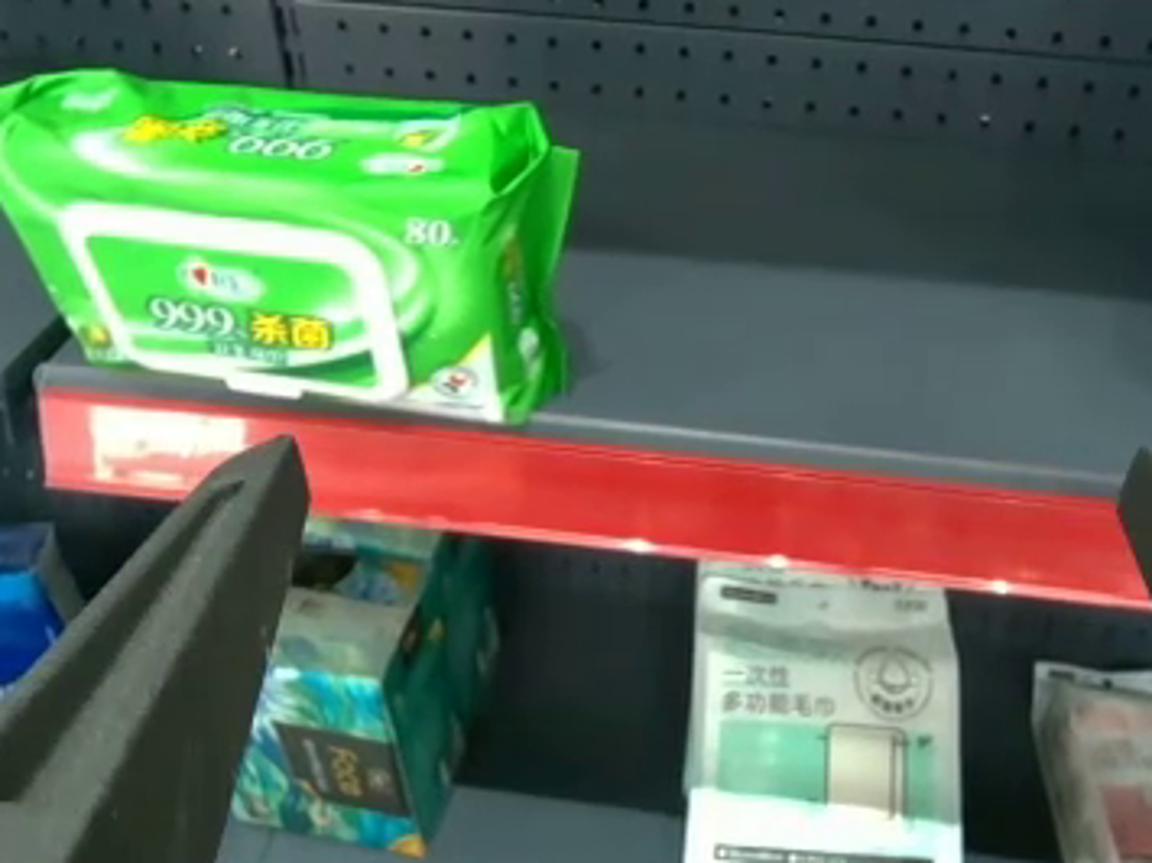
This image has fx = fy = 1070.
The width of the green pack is 3.9 inches.
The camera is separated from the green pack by 12.6 inches.
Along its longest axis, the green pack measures 6.7 inches.
